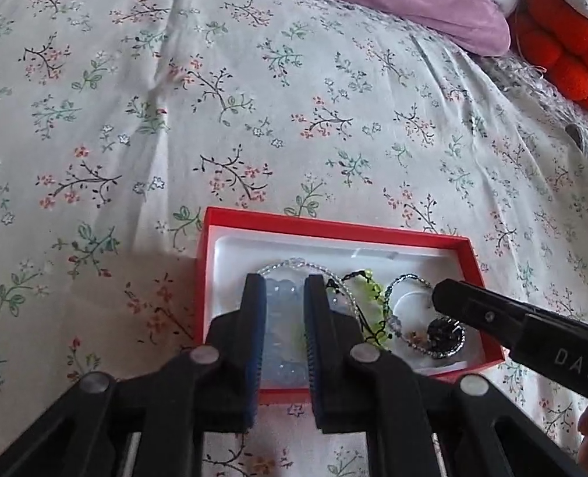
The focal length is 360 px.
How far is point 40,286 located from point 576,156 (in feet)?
2.149

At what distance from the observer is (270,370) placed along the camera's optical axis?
156 millimetres

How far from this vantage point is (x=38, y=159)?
0.200 meters

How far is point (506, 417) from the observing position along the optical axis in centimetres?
5.7

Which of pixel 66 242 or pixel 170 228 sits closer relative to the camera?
pixel 66 242

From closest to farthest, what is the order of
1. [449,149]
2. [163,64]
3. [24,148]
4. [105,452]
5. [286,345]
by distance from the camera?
[105,452] → [286,345] → [24,148] → [163,64] → [449,149]

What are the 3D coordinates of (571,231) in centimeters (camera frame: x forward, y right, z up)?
(37.7, 37.4, -0.4)

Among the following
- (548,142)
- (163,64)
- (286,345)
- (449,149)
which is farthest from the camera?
(548,142)

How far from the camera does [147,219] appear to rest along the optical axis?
21.4 centimetres

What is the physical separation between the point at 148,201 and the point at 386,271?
159 millimetres

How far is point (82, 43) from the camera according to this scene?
244 mm

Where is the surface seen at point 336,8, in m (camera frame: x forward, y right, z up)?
(0.409, 0.060, 0.308)

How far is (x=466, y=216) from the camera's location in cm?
32.0

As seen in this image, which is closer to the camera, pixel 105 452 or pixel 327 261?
pixel 105 452

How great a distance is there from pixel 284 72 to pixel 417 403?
309 millimetres

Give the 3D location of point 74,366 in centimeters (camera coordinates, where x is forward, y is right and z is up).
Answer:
(15.5, -11.4, -7.1)

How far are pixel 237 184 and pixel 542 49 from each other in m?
0.850

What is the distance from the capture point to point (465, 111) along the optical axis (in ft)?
1.264

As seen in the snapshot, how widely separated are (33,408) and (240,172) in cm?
20.8

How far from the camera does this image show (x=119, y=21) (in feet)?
0.863

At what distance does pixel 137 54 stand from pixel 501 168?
1.376 ft

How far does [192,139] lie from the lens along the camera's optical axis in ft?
0.835

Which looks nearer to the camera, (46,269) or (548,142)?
(46,269)
